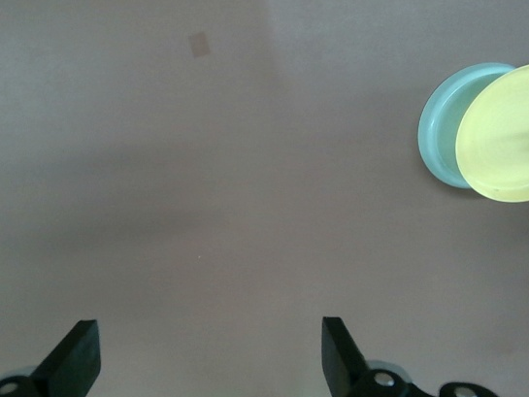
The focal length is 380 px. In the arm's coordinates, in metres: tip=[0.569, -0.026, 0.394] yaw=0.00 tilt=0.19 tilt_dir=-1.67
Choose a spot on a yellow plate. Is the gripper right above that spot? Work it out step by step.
Yellow plate: at (499, 144)
Where the gripper would land: (234, 148)
Error right in the picture: about 0.311 m
Error up in the picture: about 0.023 m
Picture right, in the arm's axes = (cos(yaw), sin(yaw)) = (cos(0.00), sin(0.00)) = (1.000, 0.000)
Picture up, in the arm's axes = (-sin(yaw), cos(yaw)) = (0.000, 1.000)
Move = error right * picture right + error up * picture up = 0.311 * (1.000, 0.000) + 0.023 * (0.000, 1.000) = (0.311, 0.023) m
New position = tip + move = (0.569, -0.026) + (0.311, 0.023) = (0.880, -0.003) m
Length of the move = sqrt(0.311^2 + 0.023^2) = 0.312 m
Lined up (within 0.02 m)? 0.312 >= 0.02, so no
